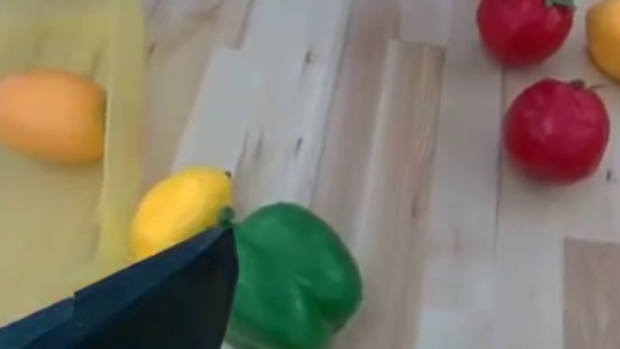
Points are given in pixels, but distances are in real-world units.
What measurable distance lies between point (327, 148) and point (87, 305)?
12.20 inches

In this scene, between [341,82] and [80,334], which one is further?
[341,82]

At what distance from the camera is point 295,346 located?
27.5 centimetres

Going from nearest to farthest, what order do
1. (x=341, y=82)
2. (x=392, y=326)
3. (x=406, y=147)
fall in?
(x=392, y=326)
(x=406, y=147)
(x=341, y=82)

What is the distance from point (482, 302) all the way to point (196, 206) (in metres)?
0.18

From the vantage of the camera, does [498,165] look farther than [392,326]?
Yes

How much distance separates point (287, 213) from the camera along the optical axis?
0.965 feet

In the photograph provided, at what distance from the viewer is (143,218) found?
325 millimetres

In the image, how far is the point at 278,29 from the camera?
1.427 ft

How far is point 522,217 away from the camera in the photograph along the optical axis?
1.136 ft

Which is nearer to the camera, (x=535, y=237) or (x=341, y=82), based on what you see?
(x=535, y=237)

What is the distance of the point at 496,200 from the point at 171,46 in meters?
0.27

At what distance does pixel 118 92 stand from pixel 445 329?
0.24 meters

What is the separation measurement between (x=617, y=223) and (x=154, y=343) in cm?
33.9

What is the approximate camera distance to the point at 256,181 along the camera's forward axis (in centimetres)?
37.6

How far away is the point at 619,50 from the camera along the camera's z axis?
0.36 metres

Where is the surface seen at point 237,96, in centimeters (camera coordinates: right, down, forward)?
(-5.1, -5.7, 40.9)

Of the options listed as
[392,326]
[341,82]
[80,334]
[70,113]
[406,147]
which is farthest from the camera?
[341,82]

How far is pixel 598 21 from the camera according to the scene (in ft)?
1.22

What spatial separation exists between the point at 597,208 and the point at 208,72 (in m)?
0.29

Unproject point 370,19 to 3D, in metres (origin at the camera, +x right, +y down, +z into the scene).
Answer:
(0.048, -0.123, 0.433)

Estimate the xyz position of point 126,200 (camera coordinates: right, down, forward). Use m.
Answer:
(-0.108, 0.015, 0.352)

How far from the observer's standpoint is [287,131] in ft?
1.28
